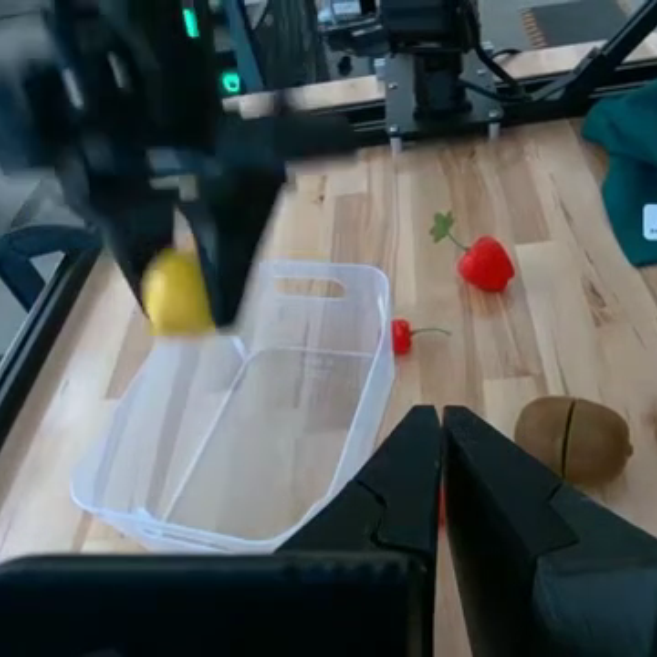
I need to center on the red strawberry near (486,267). Shift left or right? Use a full sentence. To center on the red strawberry near (486,267), the arm must translate right.
please estimate depth for the red strawberry near (486,267)
(Unit: inches) No need to be exact. Use a full sentence. The distance from the camera to the red strawberry near (486,267) is 18 inches.
Tell me the gap between the fingertips and the brown kiwi. (Unit: inches) No need to be exact. Reply in plain English. Straight-line range from the fingertips to the brown kiwi: 10 inches.
Tell me how far the end effector's fingertips are from the yellow lemon. (Unit: inches) No need to be exact. Tell me briefly. Distance from the fingertips to the yellow lemon: 9 inches.
